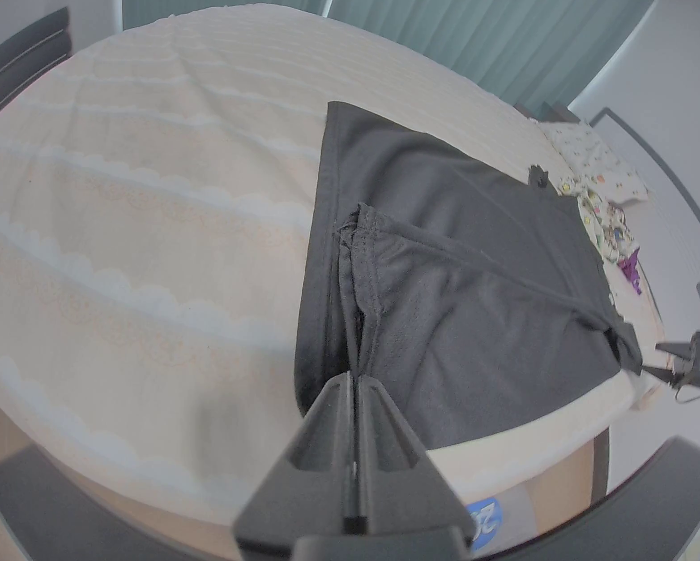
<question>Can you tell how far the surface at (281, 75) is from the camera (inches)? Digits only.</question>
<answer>9.4</answer>
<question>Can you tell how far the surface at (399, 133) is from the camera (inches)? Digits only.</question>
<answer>8.7</answer>
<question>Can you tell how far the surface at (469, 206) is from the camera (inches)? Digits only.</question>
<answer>8.7</answer>
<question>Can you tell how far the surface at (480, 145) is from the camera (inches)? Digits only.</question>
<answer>13.6</answer>
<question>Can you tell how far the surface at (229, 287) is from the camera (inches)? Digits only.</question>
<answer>4.5</answer>
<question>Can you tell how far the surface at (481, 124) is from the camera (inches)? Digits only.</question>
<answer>16.9</answer>
